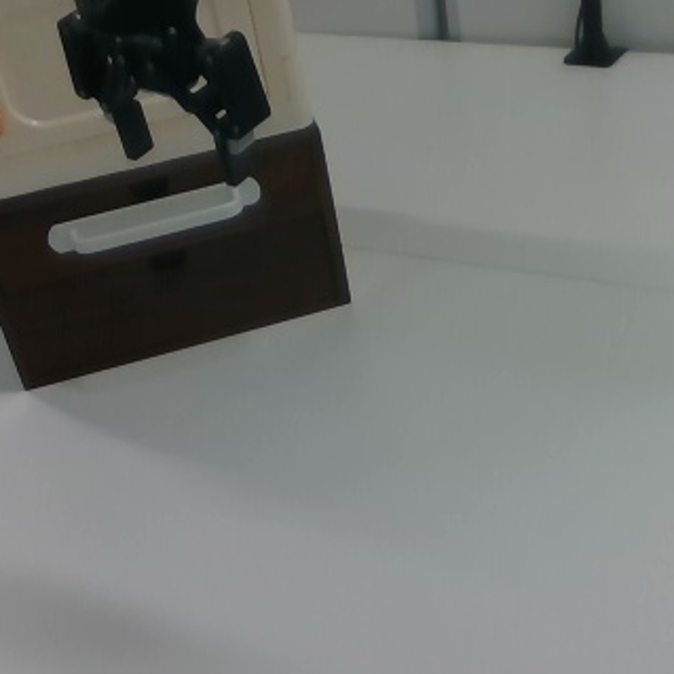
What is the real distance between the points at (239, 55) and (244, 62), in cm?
0.5
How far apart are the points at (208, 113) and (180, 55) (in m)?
0.039
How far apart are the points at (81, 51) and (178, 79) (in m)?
0.087
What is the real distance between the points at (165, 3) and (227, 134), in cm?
9.0
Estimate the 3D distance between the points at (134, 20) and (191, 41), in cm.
4.1
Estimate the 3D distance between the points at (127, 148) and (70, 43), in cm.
8.1
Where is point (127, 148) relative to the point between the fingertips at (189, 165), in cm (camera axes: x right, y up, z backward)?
-4.4, 1.3, -1.0
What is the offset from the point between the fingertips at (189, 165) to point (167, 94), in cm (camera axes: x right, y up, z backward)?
-0.5, 4.0, 5.2
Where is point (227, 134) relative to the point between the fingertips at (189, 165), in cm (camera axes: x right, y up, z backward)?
3.5, 1.3, 6.0
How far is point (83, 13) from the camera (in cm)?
78.2
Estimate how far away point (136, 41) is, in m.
0.810
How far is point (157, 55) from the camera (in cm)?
80.4
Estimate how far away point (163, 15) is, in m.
0.775
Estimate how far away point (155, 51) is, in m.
0.805
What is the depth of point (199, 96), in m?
0.811
